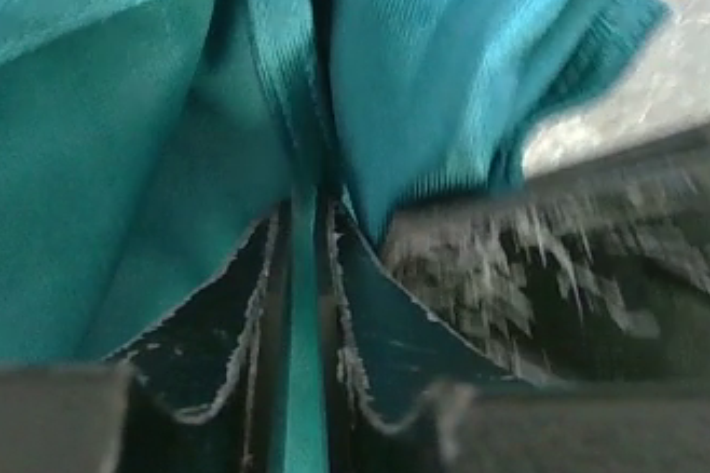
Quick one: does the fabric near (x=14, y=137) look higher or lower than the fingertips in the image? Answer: Higher
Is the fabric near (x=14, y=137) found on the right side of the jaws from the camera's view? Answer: No
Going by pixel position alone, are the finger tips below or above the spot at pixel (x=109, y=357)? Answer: Above
